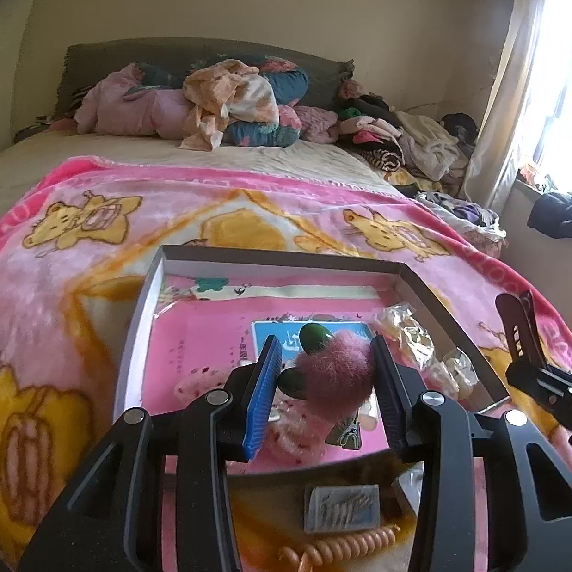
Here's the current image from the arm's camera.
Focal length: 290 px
Based on the image, is the fluffy pink pom-pom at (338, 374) less than 0.05 meters across?
=> yes
To put the fluffy pink pom-pom at the box at (276, 268), which way in the frame must it move? Answer with up or down.
=> up
For the box at (276, 268) to reach the fluffy pink pom-pom, which depth direction relative to the camera is needed: farther or closer?
=> closer
